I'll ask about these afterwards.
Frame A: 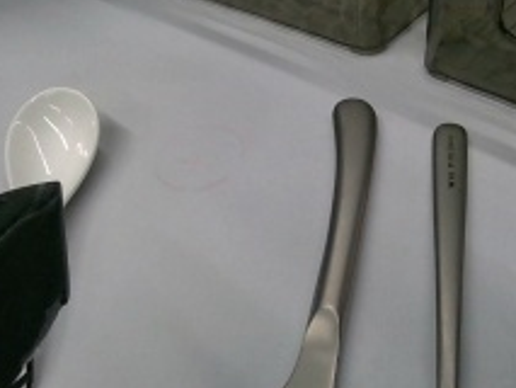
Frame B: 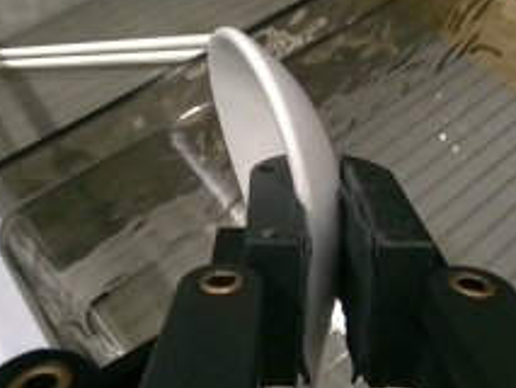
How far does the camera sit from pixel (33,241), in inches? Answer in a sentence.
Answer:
It's 6.6 in away.
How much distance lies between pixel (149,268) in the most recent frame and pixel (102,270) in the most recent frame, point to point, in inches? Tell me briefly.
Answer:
Around 0.7 in.
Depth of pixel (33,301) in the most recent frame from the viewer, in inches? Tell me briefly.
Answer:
Estimated at 5.6 in.
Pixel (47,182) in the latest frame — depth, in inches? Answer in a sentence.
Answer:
That's 6.8 in.
